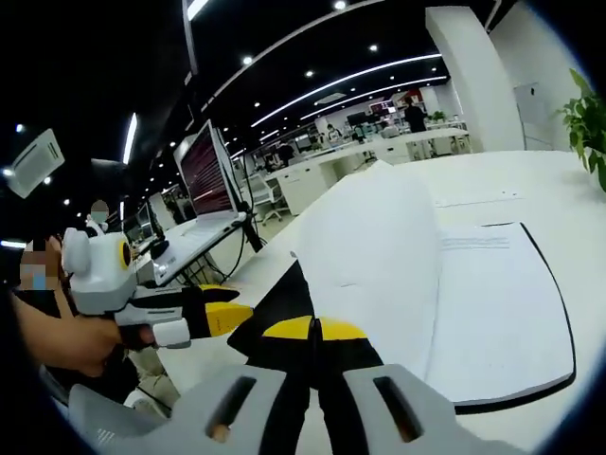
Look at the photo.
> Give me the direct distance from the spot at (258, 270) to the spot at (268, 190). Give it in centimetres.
approx. 284.6 centimetres
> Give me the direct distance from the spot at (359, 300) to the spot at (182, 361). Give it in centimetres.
approx. 32.5 centimetres
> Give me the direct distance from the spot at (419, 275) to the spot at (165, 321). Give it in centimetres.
approx. 30.3 centimetres
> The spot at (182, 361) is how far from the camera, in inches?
approx. 9.6 inches
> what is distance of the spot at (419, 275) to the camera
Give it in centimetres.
approx. 25.0 centimetres
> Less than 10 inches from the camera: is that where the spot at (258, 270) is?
nope
